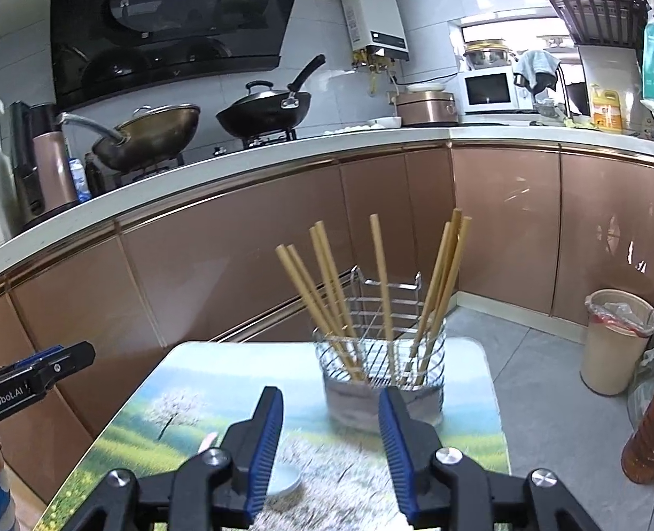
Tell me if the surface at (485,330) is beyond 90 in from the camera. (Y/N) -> N.
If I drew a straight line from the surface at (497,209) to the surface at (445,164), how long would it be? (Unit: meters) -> Estimated: 0.262 m.
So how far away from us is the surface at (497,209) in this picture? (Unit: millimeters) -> It's roughly 1121 mm from the lens.
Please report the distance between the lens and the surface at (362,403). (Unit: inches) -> 13.0 in.
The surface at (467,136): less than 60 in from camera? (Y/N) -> Y.
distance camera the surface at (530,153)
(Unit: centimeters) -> Maybe 93.6 cm.
